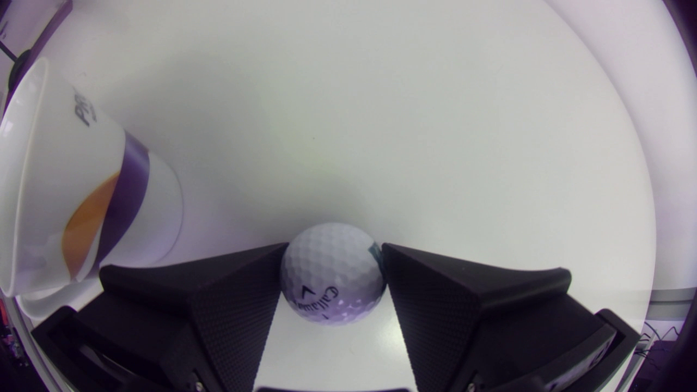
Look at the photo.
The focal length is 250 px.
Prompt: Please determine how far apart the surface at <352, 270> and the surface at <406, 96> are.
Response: 10.4 cm

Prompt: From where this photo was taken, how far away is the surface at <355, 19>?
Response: 15.1 cm

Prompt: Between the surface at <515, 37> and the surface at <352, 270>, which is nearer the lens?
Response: the surface at <352, 270>

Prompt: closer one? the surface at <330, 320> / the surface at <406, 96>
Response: the surface at <330, 320>

